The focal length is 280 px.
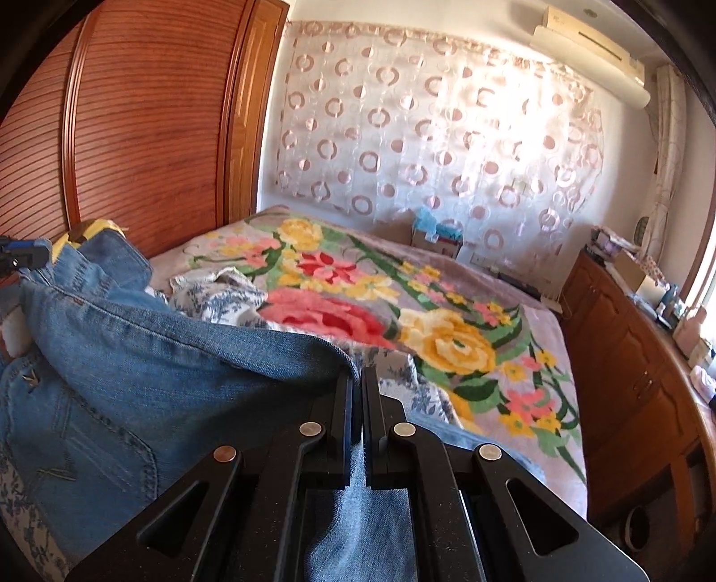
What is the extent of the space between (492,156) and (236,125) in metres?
1.44

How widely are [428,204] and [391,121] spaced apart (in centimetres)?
60.7

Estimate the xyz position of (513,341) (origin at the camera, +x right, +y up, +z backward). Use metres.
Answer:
(0.491, -0.107, -0.758)

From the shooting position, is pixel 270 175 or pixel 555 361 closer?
pixel 555 361

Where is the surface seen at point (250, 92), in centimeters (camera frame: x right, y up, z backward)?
(-69.6, 144.8, -138.5)

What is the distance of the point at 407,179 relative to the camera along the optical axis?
5.429ft

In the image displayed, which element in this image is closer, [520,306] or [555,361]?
[555,361]

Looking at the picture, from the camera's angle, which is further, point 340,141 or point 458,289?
point 340,141

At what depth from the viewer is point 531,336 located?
2.657 ft

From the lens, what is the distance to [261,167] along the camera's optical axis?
193.2 cm

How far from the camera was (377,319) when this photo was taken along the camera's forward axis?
70.8 centimetres

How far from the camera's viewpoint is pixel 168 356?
0.417 ft

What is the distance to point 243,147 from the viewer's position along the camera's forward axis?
1622 mm

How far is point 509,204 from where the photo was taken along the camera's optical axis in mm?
1471

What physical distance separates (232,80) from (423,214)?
1.36 m

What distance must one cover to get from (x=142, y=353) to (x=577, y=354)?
5.741 feet

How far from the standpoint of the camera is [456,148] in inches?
57.04
